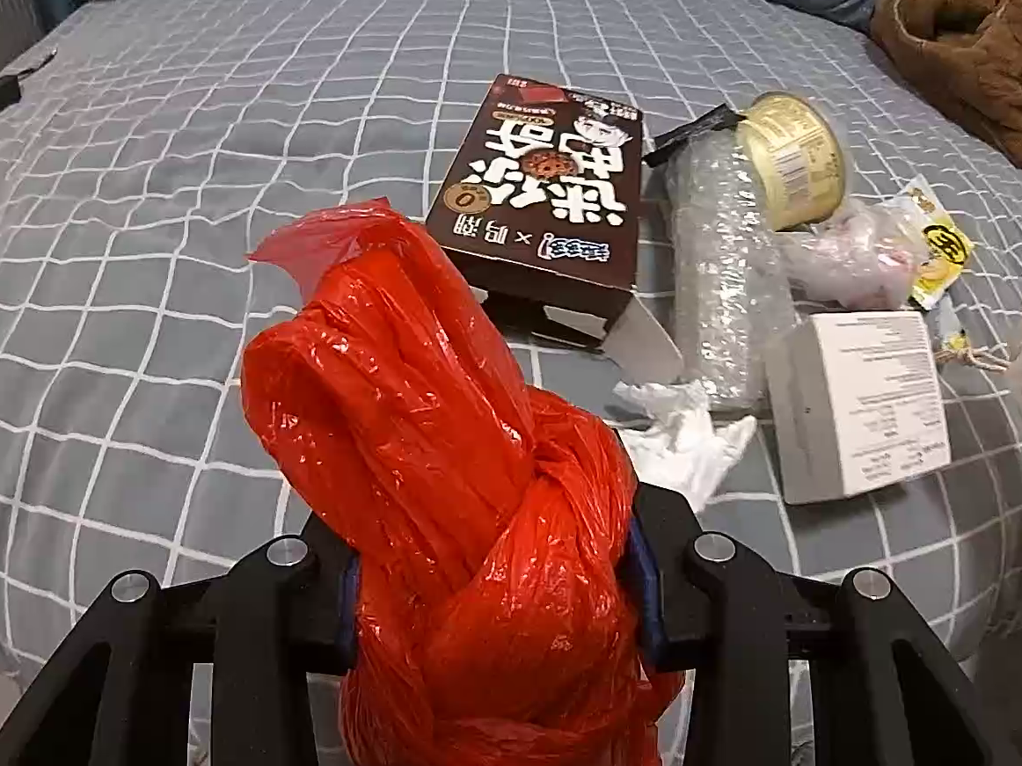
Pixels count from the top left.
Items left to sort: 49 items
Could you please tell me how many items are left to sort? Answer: There are 49 items left to sort.
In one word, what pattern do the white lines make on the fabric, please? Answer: Grid
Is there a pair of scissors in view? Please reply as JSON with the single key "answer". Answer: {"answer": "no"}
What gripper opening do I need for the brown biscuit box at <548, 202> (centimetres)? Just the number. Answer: 9
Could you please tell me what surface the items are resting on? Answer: The items are resting on a soft grey fabric cover, which looks like bedding.
